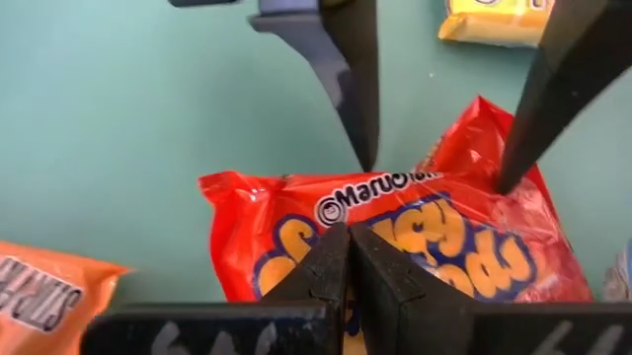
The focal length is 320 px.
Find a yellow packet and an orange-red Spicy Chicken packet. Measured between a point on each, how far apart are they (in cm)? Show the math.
Yellow packet: pixel (506, 23), depth ≈ 18.7 cm
Orange-red Spicy Chicken packet: pixel (484, 238), depth ≈ 11.2 cm
Difference across the image ≈ 12.5 cm
Depth difference = 18.7 − 11.2 = 7.5 cm
Straight-line distance = √(difference across the image² + depth difference²) = √(12.5² + 7.5²) = 14.6 cm
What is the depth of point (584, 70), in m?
0.09
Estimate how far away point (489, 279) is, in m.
0.11
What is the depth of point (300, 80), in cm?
17.3
